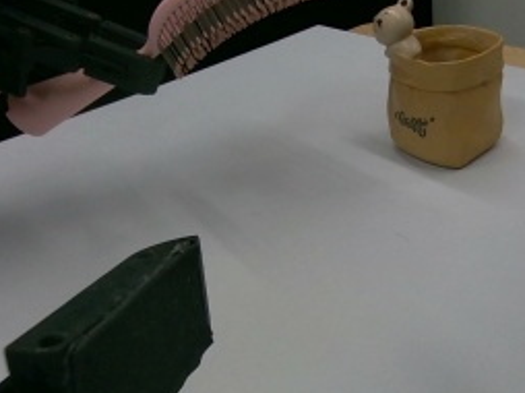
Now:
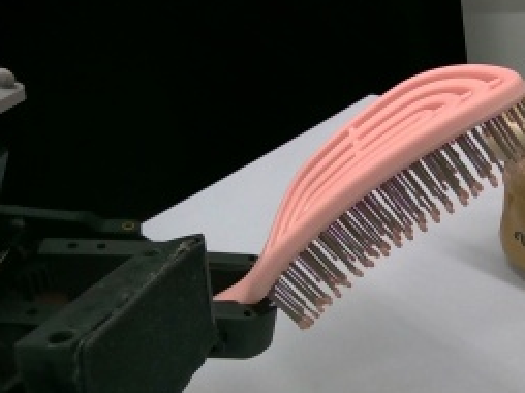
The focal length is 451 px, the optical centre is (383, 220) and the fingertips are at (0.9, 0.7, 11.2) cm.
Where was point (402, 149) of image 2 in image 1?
out of view
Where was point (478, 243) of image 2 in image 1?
[376, 134]
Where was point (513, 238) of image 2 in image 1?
[395, 120]
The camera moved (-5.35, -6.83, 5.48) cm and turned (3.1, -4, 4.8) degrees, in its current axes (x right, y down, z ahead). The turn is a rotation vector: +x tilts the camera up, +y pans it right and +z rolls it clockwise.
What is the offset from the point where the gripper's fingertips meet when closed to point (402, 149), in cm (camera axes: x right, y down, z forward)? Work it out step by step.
In image 1: out of view, so can't triangulate
Depth ≈ 13.3 cm
Right of the camera = (x − centre x) × depth / focal length = (402 − 383) × 13.3 / 451 = 0.6 cm
Down from the camera = (y − centre y) × depth / focal length = (149 − 220) × 13.3 / 451 = -2.1 cm
From the fingertips = (right, down, depth) − fingertips = (0.6, -2.1, 13.3) − (0.9, 0.7, 11.2) = (-0.3, -2.8, 2.1) cm
Between the fingers? no
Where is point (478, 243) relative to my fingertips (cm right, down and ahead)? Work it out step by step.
In image 1: (376, 134)
Lens distortion: small
Corrected for the turn = (376, 134) rotated by (-3.1, 4, -4.8) degrees = (401, 159)
Shift in y = 159 − 243 = -84 px
Pixels from centre = 159 − 220 = -61 px
Depth = (focal length × move down − pixels from centre × move ahead) / shift = (451 × (-6.83) − (-61) × 5.48) / (-84) = (-3080.33 − (-334.28)) / (-84) = -2746.05 / (-84) = 32.7 cm
Right of the camera = (x − centre x) × depth / focal length = (478 − 383) × 32.7 / 451 = 6.9 cm
Down from the camera = (y − centre y) × depth / focal length = (243 − 220) × 32.7 / 451 = 1.7 cm
From the fingertips = (right, down, depth) − fingertips = (6.9, 1.7, 32.7) − (0.9, 0.7, 11.2) = (6.0, 1.0, 21.5) cm
Between the fingers? no
